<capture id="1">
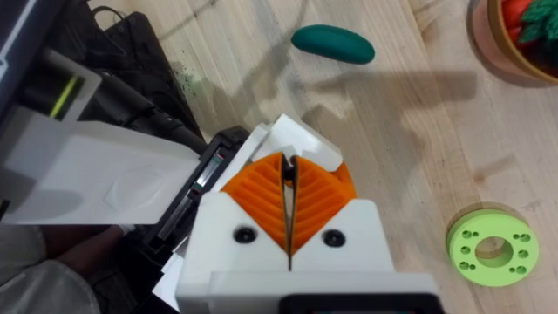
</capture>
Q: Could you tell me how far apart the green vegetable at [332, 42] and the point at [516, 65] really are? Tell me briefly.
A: Approximately 162 millimeters.
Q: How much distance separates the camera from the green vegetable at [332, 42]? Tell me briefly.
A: Somewhere near 334 millimeters.
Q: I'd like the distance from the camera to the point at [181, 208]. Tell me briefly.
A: Roughly 221 millimeters.
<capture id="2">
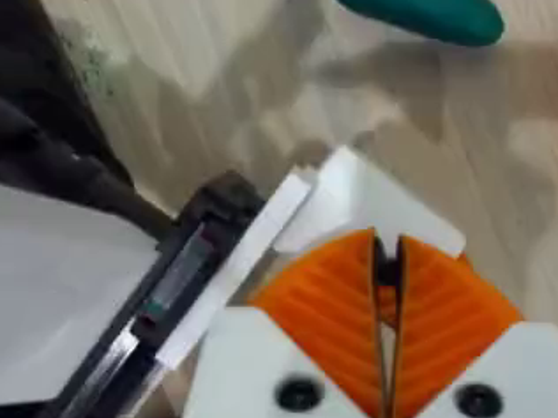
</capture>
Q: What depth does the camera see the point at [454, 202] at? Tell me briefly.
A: The camera is 366 millimeters from the point at [454, 202].
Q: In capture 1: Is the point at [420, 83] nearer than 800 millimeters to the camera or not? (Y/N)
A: Y
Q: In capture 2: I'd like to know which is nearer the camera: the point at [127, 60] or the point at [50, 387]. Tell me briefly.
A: The point at [50, 387], I think.
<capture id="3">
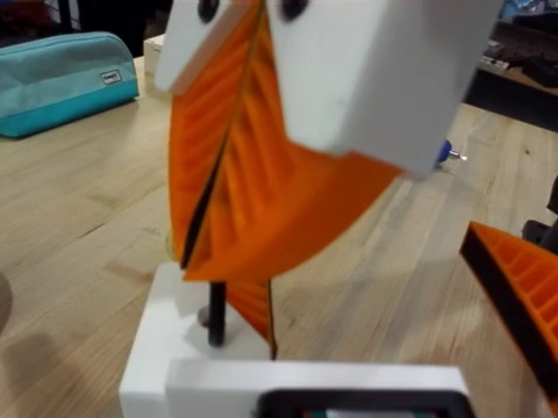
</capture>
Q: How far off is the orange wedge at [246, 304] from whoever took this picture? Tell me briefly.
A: 123 millimeters.
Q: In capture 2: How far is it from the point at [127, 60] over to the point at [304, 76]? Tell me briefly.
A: About 104 millimeters apart.
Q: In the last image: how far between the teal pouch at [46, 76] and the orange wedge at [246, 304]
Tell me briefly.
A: 507 millimeters
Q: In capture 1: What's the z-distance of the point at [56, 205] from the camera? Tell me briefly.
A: Approximately 156 millimeters.
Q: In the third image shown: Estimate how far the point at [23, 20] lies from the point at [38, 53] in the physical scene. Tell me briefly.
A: The distance is about 2932 millimeters.
